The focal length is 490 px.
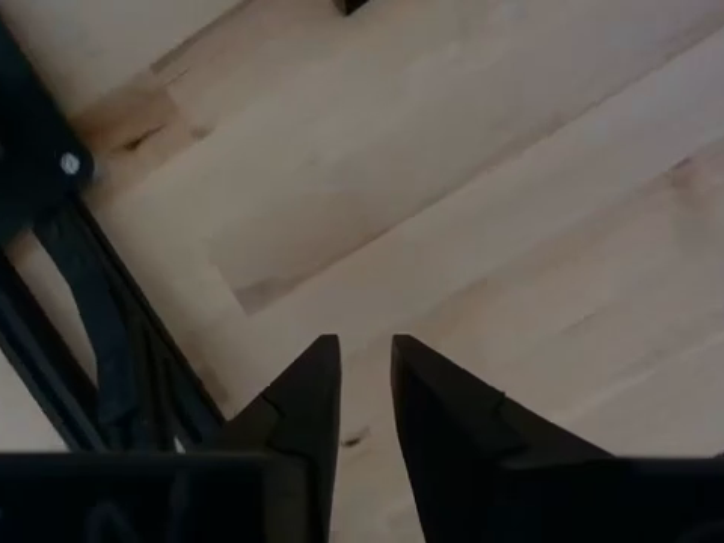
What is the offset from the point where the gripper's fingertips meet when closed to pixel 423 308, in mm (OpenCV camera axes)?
(31, 0, 155)

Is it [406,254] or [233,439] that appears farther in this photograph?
[406,254]

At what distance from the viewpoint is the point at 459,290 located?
26.4 centimetres

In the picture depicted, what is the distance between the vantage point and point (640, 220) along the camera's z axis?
0.261 m

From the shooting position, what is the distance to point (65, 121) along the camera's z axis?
229 mm

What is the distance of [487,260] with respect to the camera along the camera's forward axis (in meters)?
0.262

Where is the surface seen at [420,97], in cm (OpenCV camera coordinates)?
(2.9, -8.8, 25.1)

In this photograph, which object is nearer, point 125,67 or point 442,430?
point 442,430

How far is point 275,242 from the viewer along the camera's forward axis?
0.848ft

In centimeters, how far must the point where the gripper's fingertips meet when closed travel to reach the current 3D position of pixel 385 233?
15.5

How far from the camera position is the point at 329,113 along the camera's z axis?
0.251m

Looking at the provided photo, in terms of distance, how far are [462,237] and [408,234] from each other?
2.8 cm

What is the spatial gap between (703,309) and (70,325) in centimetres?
33.9

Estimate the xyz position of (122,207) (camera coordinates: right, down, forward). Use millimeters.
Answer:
(-129, -35, 254)

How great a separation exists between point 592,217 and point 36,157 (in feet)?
0.920

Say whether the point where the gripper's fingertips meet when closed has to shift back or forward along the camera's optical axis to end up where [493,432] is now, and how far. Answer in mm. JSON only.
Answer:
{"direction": "back", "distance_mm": 45}

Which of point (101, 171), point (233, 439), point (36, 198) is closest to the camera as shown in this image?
point (233, 439)

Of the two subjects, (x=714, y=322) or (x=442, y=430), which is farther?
(x=714, y=322)

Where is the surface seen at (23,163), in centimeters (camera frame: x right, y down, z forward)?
(-16.6, -5.3, 22.5)

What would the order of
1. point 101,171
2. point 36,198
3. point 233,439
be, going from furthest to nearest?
1. point 101,171
2. point 36,198
3. point 233,439

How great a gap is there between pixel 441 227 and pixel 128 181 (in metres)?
0.168

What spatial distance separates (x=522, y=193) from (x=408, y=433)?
0.643 feet

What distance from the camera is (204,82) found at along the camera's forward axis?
0.811 ft

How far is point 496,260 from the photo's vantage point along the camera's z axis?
0.861 ft

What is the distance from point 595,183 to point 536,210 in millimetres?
32

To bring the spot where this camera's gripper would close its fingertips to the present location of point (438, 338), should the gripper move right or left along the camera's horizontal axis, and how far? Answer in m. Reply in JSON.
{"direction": "right", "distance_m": 0.039}

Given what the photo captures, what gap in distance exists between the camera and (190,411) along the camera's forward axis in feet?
0.832
